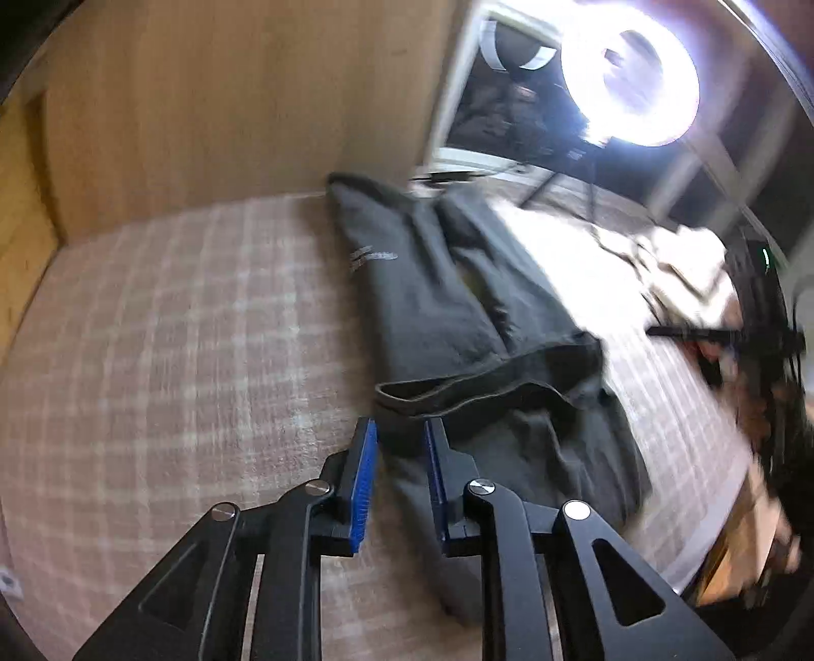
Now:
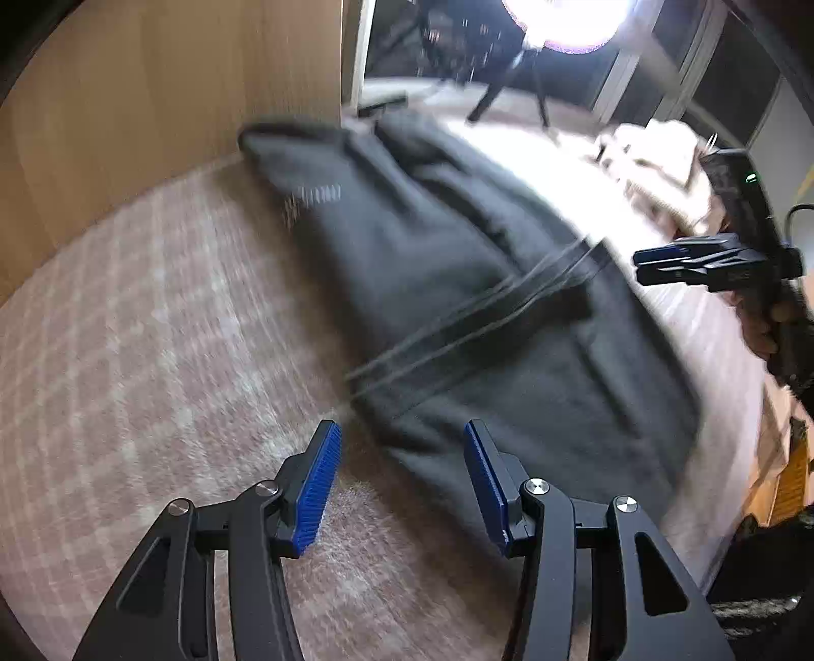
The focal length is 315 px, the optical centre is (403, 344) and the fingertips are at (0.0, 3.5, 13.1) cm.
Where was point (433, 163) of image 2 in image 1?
[470, 247]
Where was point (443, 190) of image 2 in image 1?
[471, 271]
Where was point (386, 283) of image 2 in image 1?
[405, 332]
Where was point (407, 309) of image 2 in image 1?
[419, 361]
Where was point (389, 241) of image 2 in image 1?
[417, 301]
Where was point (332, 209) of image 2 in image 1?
[385, 266]
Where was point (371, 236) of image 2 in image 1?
[405, 294]
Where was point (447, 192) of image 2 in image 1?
[473, 273]
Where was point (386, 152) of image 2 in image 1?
[438, 228]
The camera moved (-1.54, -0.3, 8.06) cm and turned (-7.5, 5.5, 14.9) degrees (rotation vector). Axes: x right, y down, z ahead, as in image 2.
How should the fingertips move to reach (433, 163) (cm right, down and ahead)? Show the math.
In image 1: (470, 247)
Lens distortion: too large to triangulate
Estimated depth ~ 25.8 cm
Right of the camera ~ 2.8 cm
Down from the camera ~ -16.9 cm
From the fingertips = (right, down, depth) - fingertips = (2.8, -16.9, 25.8) - (0.0, 3.5, 13.1) = (2.8, -20.4, 12.7) cm
Between the fingers? no
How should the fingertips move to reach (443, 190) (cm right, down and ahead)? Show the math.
In image 1: (471, 271)
Lens distortion: too large to triangulate
Estimated depth ~ 23.8 cm
Right of the camera ~ 3.4 cm
Down from the camera ~ -12.8 cm
From the fingertips = (right, down, depth) - fingertips = (3.4, -12.8, 23.8) - (0.0, 3.5, 13.1) = (3.4, -16.3, 10.7) cm
Between the fingers? no
